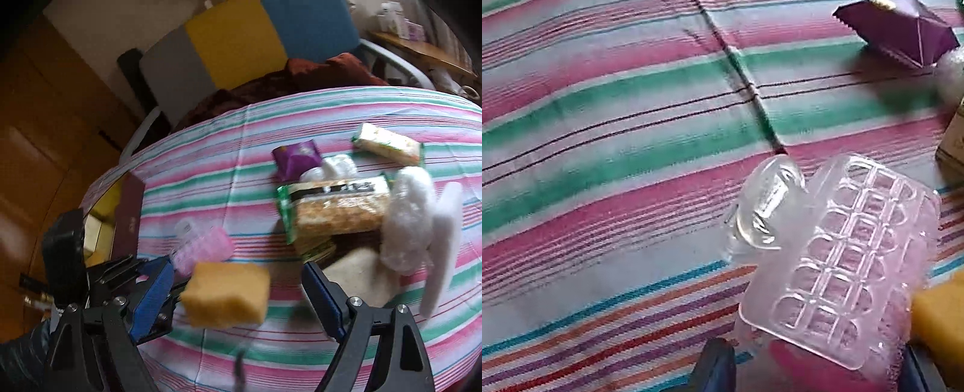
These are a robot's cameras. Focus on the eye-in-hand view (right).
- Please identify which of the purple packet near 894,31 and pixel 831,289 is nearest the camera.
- Pixel 831,289.
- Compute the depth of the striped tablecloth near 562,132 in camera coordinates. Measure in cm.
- ~18.3 centimeters.
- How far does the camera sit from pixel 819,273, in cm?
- ~10.2 centimeters.
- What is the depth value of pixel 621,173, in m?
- ~0.168 meters.
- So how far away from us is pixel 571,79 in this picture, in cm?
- ~20.3 centimeters.
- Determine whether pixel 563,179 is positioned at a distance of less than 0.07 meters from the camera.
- No.
